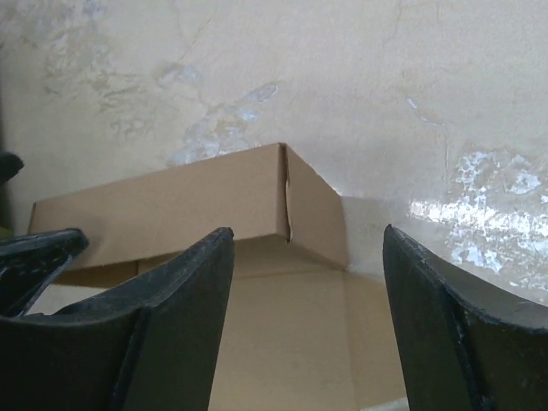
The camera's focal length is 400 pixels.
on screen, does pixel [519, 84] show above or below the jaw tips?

above

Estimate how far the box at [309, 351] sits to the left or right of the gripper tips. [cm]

0.1cm to the right

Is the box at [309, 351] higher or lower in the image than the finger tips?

lower

